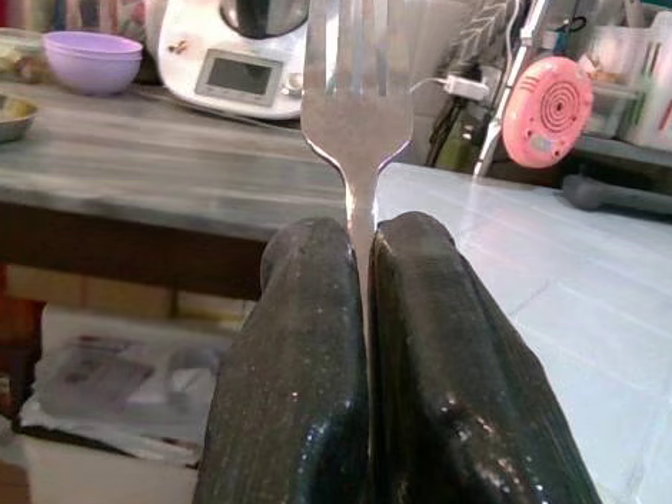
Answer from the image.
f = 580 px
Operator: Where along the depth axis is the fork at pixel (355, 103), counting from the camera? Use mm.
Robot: 122
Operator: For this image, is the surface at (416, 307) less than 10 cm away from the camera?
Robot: yep
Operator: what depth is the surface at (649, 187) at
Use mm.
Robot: 880
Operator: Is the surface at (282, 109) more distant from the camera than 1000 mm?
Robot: nope
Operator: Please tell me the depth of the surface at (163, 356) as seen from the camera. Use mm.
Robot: 1003
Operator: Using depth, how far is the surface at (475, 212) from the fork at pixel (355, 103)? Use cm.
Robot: 57.0
